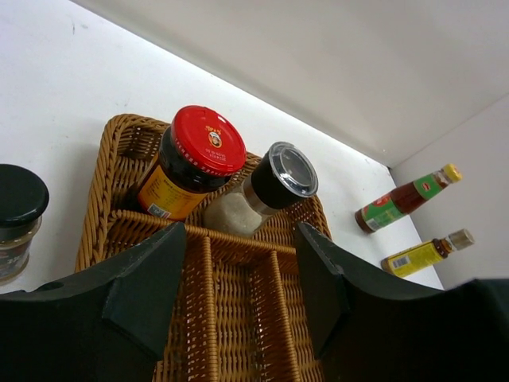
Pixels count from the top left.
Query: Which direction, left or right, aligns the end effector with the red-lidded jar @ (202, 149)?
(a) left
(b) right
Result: a
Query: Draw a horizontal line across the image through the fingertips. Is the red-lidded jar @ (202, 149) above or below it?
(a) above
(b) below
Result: a
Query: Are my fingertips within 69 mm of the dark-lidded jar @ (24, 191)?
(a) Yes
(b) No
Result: b
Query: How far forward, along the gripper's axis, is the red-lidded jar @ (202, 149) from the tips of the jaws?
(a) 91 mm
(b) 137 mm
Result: a
